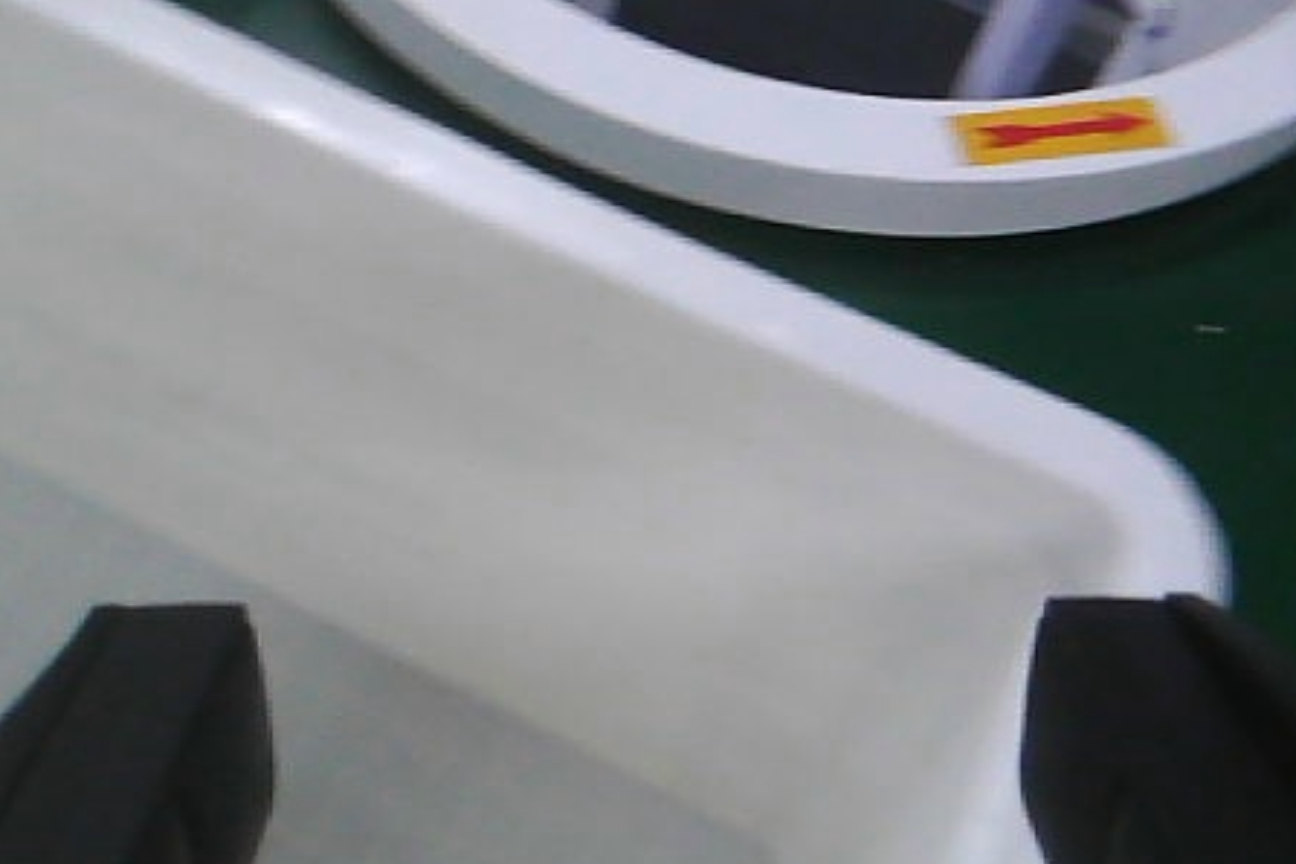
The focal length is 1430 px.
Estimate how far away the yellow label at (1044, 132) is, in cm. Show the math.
Real size ≈ 8.0 cm
Edge pixels: (959, 141), (1170, 121)
Apparent size = sqrt((1170 - 959)^2 + (141 - 121)^2) = 212 px
Depth = focal length * real size / apparent size = 1430 * 8.0 / 212 = 54.0 cm
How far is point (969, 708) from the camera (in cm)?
24.6
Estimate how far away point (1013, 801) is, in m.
0.207
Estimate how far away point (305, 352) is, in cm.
28.9
